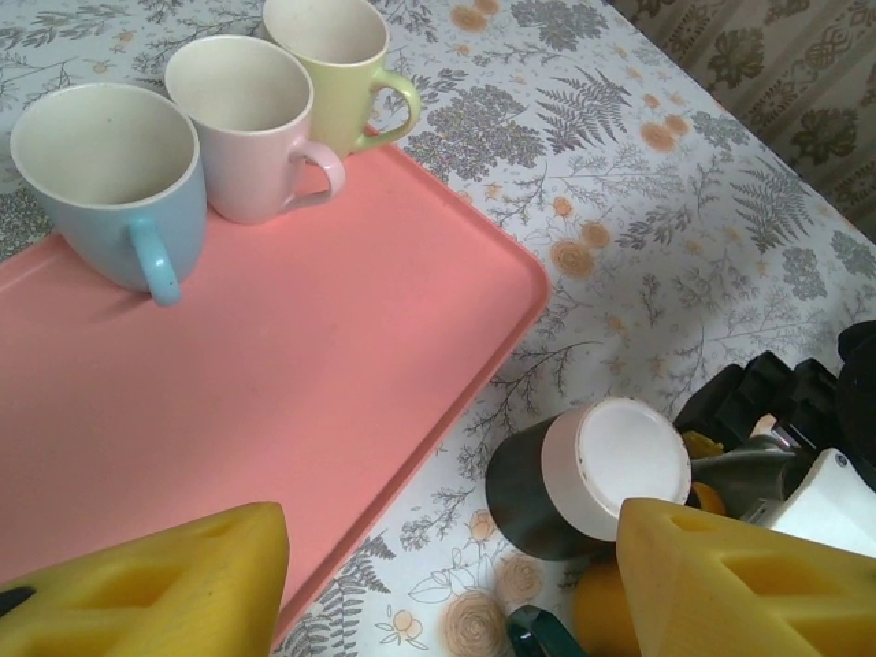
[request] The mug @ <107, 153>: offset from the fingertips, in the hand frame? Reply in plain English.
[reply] Shift 0.187 meters left, 0.032 meters up and 0.233 meters forward.
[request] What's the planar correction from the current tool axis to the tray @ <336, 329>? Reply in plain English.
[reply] To center the tray @ <336, 329> on the tool axis, the gripper moves 0.076 meters left and 0.087 meters down.
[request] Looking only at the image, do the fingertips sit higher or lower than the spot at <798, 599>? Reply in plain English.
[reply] The fingertips are higher in the image.
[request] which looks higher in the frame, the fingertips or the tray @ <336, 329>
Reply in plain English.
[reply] The tray @ <336, 329> is higher in the frame.
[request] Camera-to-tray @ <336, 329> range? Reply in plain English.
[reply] 0.365 meters or so.
